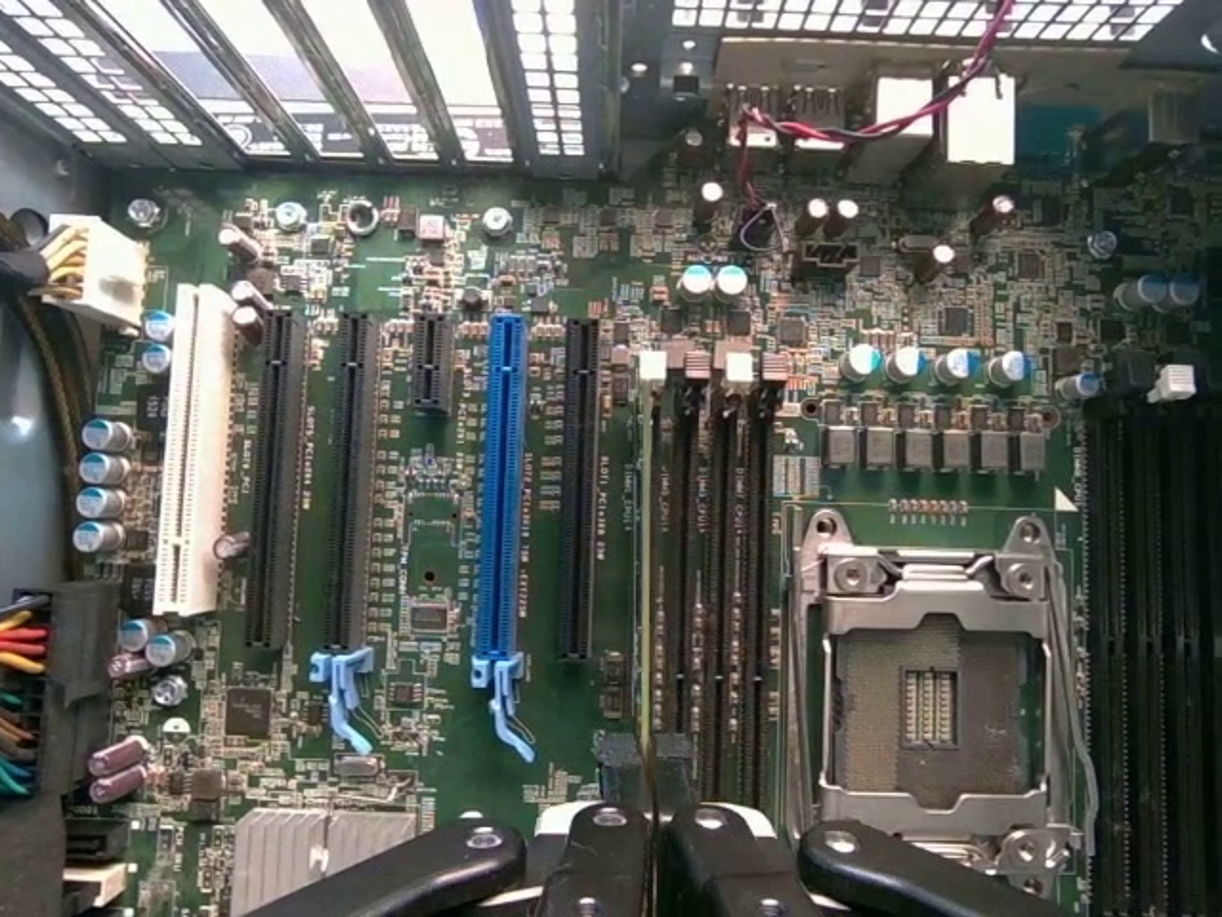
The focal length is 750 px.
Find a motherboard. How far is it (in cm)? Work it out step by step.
Position in the image: (506, 476)
Edge pixels: (82, 546), (1088, 535)
Span in the image = √((1088 − 82)² + (546 − 535)²) = 1006 px
Physical span ≈ 27.2 cm
Distance = focal length × physical span / span in the image = 750 × 27.2 / 1006 = 20.3 cm
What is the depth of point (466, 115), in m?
0.186
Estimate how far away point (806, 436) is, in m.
0.208
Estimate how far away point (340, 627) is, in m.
0.197
